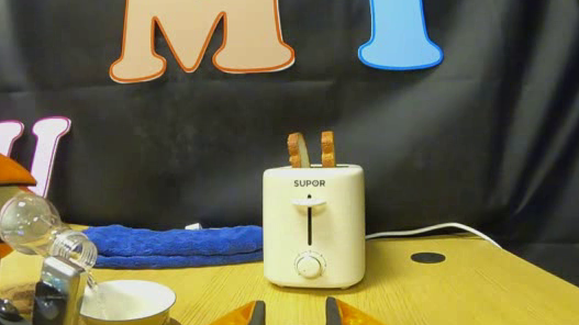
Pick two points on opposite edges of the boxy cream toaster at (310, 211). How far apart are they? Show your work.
Real size ≈ 12.8 cm
Edge pixels: (262, 211), (364, 211)
Apparent size = 364 − 262 = 102 px
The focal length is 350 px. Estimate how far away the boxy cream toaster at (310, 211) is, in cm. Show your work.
Distance = focal length × real size / apparent size = 350 × 12.8 / 102 = 43.9 cm
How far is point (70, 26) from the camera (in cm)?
67.9
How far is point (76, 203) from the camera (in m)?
0.729
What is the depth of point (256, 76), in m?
0.676
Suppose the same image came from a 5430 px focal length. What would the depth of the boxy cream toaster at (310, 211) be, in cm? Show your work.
Distance = focal length × real size / apparent size = 5430 × 12.8 / 102 = 681.4 cm
